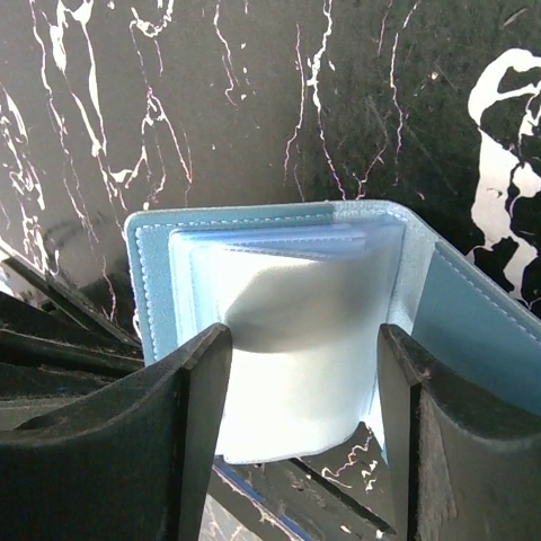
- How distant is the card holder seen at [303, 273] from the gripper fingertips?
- 0.024 metres.
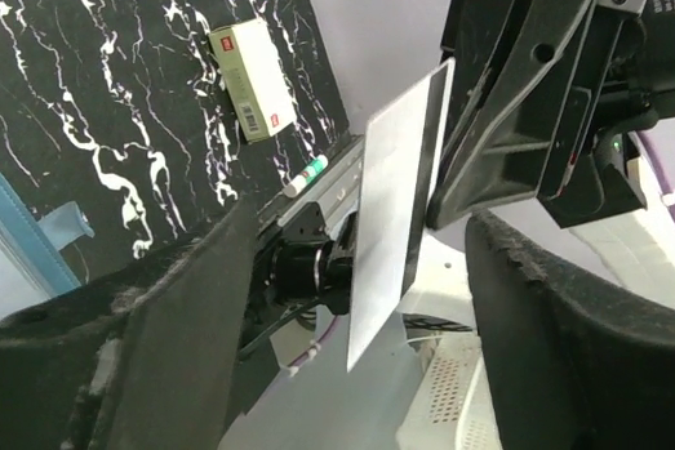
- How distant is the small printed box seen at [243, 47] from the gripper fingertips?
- 0.411 metres.
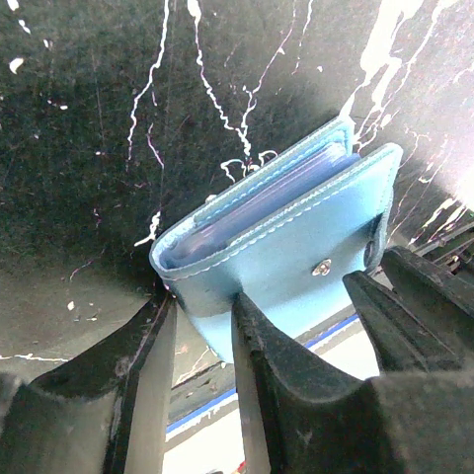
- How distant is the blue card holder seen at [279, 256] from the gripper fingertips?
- 0.032 metres.
